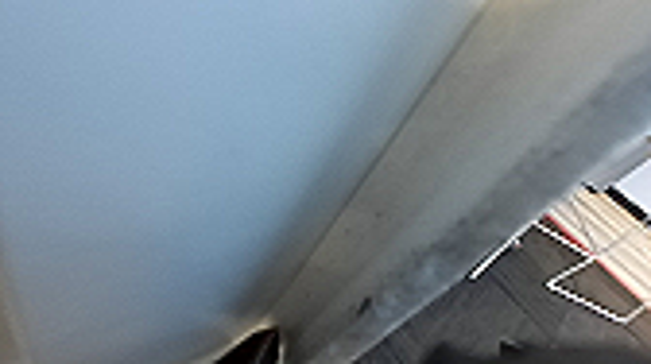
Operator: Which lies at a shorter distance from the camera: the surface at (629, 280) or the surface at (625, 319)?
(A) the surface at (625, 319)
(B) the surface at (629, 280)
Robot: (A)
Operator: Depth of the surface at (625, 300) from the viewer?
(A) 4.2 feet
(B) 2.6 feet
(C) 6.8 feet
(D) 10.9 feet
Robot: (C)
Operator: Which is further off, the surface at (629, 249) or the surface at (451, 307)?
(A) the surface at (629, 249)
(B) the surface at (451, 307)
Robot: (A)
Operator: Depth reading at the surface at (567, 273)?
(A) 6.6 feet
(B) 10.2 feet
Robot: (A)
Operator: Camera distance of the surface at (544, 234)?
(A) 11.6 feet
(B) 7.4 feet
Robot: (B)
